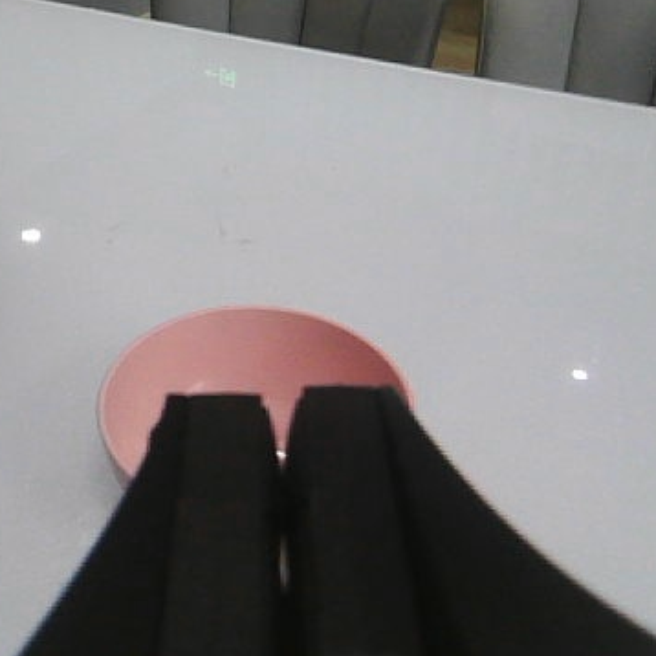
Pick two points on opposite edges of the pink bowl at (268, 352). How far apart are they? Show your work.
Physical size ≈ 13.1 cm
Edges: (100, 403), (388, 358)
Size in pixels = sqrt((388 - 100)^2 + (403 - 358)^2) = 291 px
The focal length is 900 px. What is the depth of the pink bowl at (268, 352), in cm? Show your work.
Distance from the camera = focal length * physical size / size in pixels = 900 * 13.1 / 291 = 40.5 cm
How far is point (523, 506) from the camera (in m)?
0.415
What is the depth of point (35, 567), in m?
0.377
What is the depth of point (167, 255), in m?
0.588
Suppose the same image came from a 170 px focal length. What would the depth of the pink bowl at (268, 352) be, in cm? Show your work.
Distance from the camera = focal length * physical size / size in pixels = 170 * 13.1 / 291 = 7.7 cm
